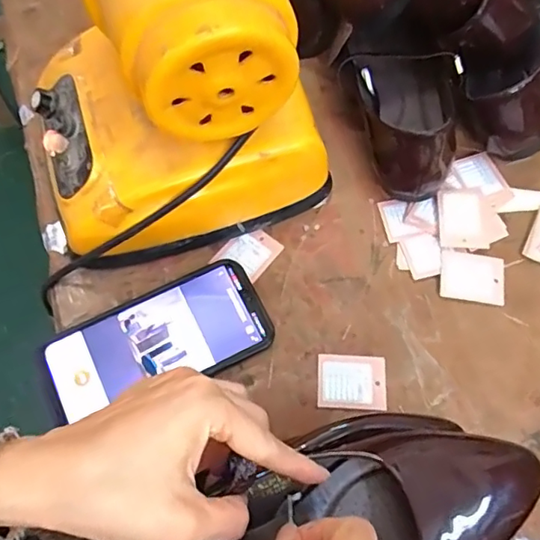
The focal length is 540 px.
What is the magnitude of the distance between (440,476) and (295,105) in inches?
9.84

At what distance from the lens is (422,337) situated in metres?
0.411

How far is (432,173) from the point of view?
1.435 feet

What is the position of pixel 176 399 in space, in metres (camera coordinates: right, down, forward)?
(-0.043, 0.060, 0.248)

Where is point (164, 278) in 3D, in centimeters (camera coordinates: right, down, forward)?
(-8.3, 0.7, 42.8)

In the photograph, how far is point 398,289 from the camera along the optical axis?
42.6cm

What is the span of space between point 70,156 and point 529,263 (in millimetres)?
367

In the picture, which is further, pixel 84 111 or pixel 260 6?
pixel 84 111

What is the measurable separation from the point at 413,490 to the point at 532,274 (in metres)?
0.229

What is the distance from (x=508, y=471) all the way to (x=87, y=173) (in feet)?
1.088

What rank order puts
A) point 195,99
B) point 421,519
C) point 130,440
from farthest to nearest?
point 195,99 → point 421,519 → point 130,440

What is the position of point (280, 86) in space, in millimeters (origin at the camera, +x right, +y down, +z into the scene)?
(6, -112, 330)

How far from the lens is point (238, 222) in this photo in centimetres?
42.3

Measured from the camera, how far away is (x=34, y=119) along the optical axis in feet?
1.569

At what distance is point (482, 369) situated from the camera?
1.323ft

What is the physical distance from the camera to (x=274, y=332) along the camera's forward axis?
1.337 ft

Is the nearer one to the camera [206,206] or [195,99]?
[195,99]

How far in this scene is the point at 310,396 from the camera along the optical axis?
0.393m

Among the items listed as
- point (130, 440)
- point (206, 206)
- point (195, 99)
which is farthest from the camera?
point (206, 206)

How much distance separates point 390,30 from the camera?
1.413 ft

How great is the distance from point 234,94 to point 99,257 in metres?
0.166

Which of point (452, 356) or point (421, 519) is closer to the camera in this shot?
point (421, 519)

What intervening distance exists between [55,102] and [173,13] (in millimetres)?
171
